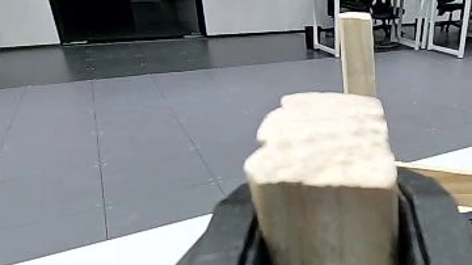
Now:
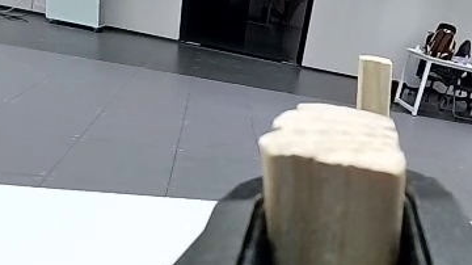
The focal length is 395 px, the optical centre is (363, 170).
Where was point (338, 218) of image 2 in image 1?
moved
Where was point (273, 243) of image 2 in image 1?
on the gripper
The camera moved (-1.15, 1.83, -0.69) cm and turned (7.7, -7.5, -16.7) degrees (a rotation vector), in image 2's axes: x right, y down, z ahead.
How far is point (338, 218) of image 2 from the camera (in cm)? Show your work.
Same point in image 1: it moved, so can't triangulate
Depth by eye ≈ 7.2 cm
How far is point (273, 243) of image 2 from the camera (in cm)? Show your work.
Same point in image 1: it moves with the camera, so can't triangulate
Depth by eye ≈ 7.6 cm
